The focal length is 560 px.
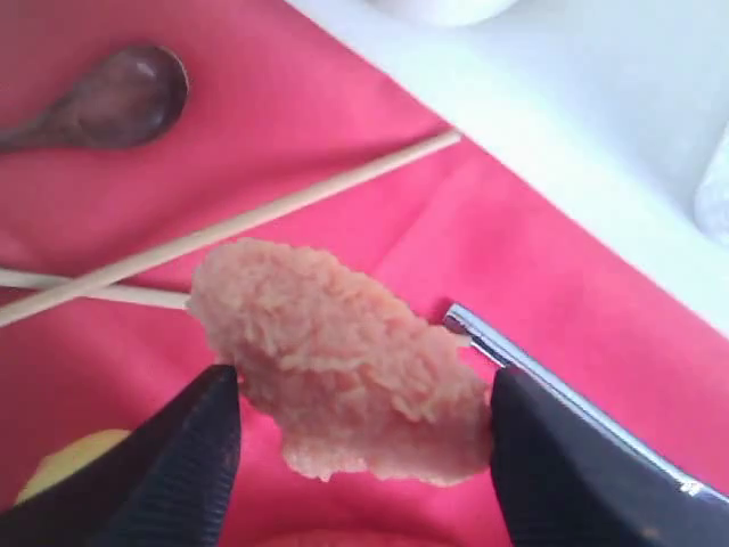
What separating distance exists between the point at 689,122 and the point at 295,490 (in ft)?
0.72

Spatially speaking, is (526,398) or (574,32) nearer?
(526,398)

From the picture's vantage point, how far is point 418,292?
22.5 centimetres

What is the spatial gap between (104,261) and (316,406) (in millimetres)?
153

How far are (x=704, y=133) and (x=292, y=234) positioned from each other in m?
0.17

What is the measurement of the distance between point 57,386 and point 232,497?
0.08 m

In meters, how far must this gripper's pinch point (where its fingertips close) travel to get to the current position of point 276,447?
0.11

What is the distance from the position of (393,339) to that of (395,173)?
12.7 centimetres

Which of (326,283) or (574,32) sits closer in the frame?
(326,283)

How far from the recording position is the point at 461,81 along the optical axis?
23.8cm

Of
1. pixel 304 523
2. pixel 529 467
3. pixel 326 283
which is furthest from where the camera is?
pixel 304 523

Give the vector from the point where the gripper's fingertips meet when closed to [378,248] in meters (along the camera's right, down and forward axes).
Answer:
(0.005, -0.034, 0.107)

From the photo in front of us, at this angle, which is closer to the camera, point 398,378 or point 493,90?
point 398,378

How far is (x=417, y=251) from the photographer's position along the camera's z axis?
0.23 meters

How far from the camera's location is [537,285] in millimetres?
224

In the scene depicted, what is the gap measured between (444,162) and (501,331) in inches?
2.81

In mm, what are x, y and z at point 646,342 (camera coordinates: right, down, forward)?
(111, 36, 221)

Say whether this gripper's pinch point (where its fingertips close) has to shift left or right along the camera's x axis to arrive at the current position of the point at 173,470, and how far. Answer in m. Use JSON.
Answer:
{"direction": "left", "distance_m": 0.029}

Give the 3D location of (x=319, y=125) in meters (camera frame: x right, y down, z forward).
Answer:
(-0.017, -0.051, 0.231)

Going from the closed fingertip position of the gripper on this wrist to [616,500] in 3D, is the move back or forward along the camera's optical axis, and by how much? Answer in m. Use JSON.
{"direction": "back", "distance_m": 0.049}

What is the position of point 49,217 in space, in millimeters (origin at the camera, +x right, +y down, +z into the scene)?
(-127, -14, 230)

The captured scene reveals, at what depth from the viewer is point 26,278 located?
8.85 inches

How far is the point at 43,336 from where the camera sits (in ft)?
0.74

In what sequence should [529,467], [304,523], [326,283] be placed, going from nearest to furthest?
[529,467] < [326,283] < [304,523]

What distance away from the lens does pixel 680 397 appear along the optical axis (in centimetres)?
21.8

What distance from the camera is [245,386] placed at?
11.7 cm

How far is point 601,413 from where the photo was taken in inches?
8.60
